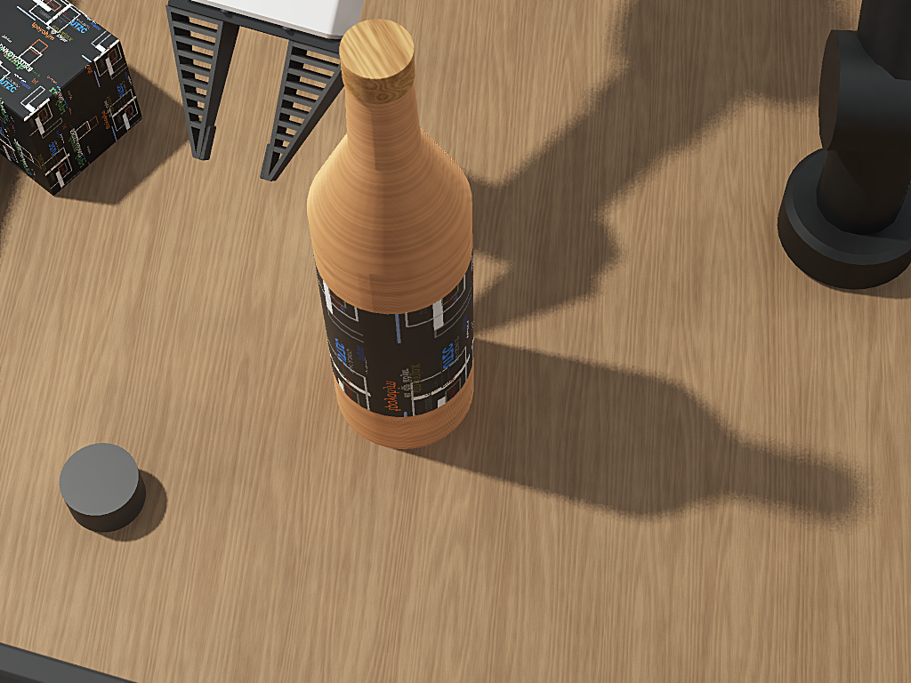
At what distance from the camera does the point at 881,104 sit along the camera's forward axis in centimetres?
87.4

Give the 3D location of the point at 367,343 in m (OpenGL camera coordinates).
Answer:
(-0.042, -0.001, -0.857)

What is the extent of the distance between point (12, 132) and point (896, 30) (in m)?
0.487

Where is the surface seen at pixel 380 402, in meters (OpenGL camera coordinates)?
(-0.039, -0.031, -0.911)

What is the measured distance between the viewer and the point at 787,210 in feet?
3.248

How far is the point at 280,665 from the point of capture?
90.2 cm

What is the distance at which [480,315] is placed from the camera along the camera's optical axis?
99.7 cm

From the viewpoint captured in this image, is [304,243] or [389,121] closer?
[389,121]

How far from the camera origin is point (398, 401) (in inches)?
35.72

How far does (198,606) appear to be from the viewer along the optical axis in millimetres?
918

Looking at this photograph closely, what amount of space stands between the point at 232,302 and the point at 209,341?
0.028 meters

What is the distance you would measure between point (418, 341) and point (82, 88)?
0.912ft

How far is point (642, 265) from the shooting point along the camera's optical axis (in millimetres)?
1011

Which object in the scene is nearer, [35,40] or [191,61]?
[191,61]

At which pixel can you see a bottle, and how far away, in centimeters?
[393,253], 78.8 centimeters

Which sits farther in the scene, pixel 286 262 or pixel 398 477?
pixel 286 262

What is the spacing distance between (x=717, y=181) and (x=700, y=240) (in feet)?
0.138

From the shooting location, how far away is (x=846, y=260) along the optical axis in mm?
974
